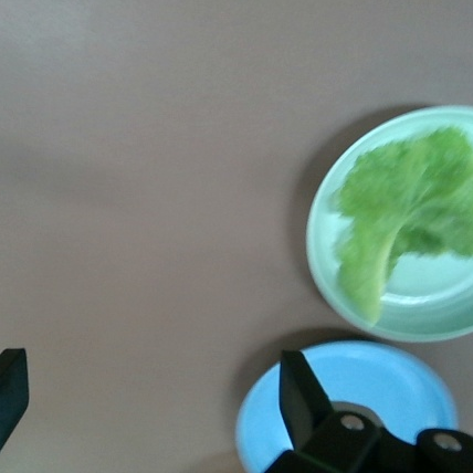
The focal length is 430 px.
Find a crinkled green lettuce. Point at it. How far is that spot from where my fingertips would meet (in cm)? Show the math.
Where the fingertips would meet: pixel (153, 374), depth ≈ 16.4 cm
Crinkled green lettuce: pixel (428, 196), depth ≈ 35.0 cm
Ahead = object depth - fingertip depth = 35.0 - 16.4 = 18.6 cm
Right of the fingertips ≈ 21.4 cm
Down from the fingertips ≈ -7.6 cm
Total distance = √(ahead² + right² + down²) = √(18.6² + 21.4² + (-7.6)²) = 29.4 cm
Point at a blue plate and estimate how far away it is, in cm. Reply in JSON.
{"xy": [374, 376], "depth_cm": 40.6}
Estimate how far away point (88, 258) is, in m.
0.411
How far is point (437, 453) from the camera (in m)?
0.092
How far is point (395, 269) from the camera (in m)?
0.381
